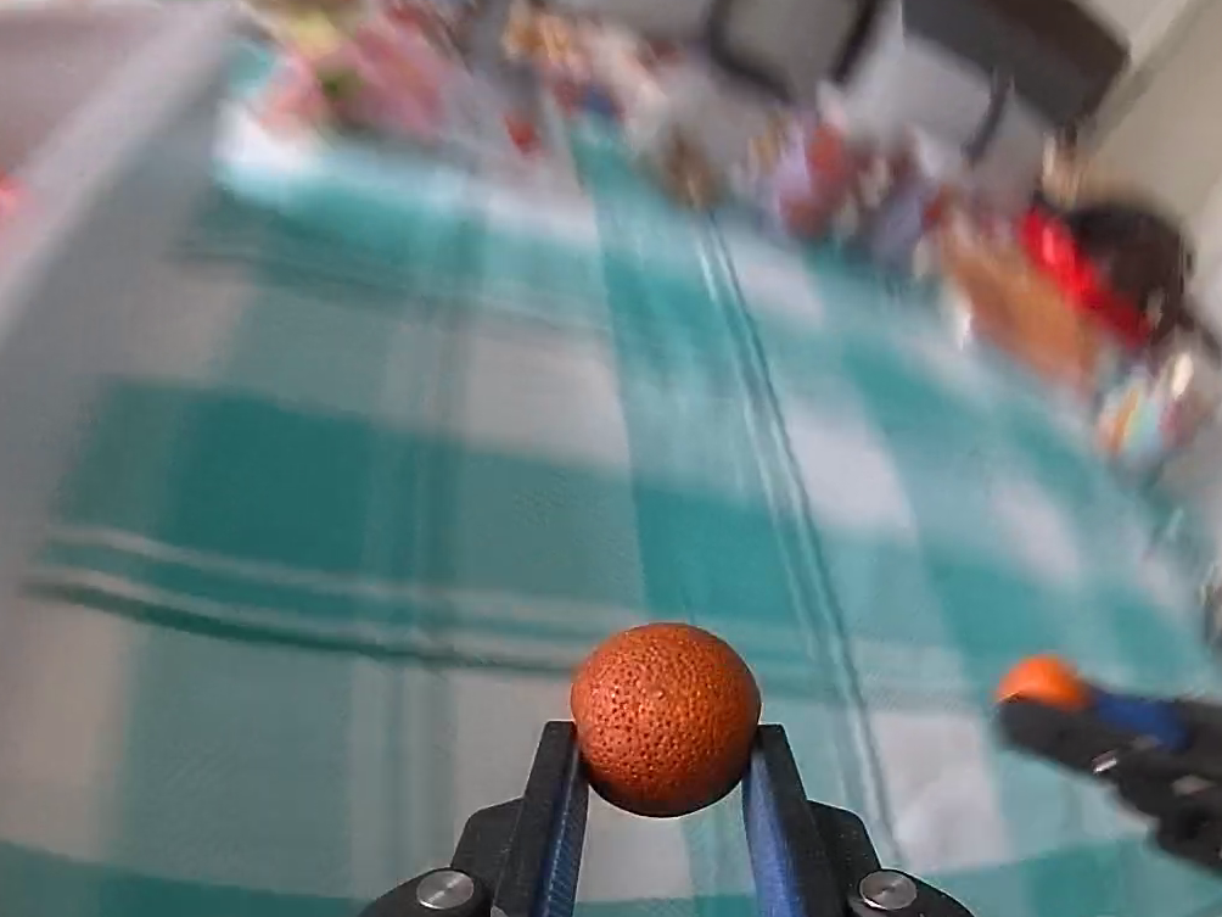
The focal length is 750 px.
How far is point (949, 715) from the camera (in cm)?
31.9
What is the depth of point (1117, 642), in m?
0.431
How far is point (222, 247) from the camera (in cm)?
28.4
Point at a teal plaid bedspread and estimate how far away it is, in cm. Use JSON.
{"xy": [377, 468], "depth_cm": 26.1}
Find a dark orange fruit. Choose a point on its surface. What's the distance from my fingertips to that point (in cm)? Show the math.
Where the fingertips would meet: at (658, 750), depth ≈ 13.1 cm
Dark orange fruit: at (666, 736), depth ≈ 11.4 cm
Forward = object depth - fingertip depth = 11.4 - 13.1 = -1.7 cm
Right of the fingertips ≈ 0.1 cm
Down from the fingertips ≈ -0.7 cm
Distance = √(forward² + right² + down²) = √((-1.7)² + 0.1² + (-0.7)²) = 1.8 cm
